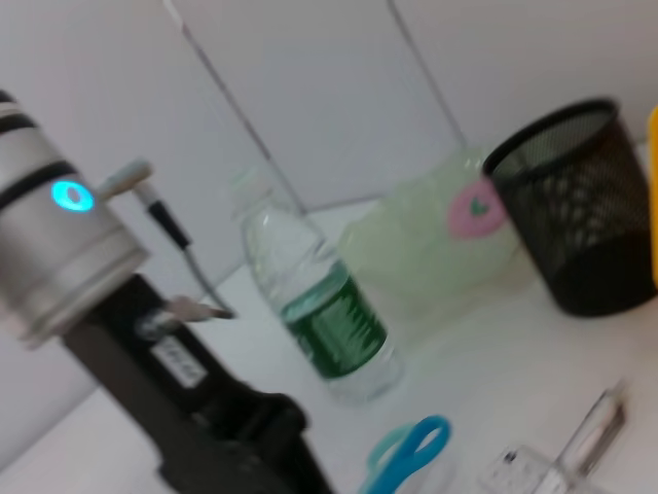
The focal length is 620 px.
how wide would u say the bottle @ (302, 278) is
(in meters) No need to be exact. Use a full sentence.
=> The bottle @ (302, 278) is approximately 0.06 m in width.
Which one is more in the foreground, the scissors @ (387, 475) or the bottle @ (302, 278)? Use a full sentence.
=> Of the bottle @ (302, 278) and the scissors @ (387, 475), the one nearer the lens is the scissors.
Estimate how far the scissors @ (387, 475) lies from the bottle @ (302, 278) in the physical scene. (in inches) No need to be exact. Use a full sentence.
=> Taking depth into account, the bottle @ (302, 278) and the scissors @ (387, 475) are 5 in apart.
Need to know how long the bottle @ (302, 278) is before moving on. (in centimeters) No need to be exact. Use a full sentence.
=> In real life, the bottle @ (302, 278) is about 18 cm long.
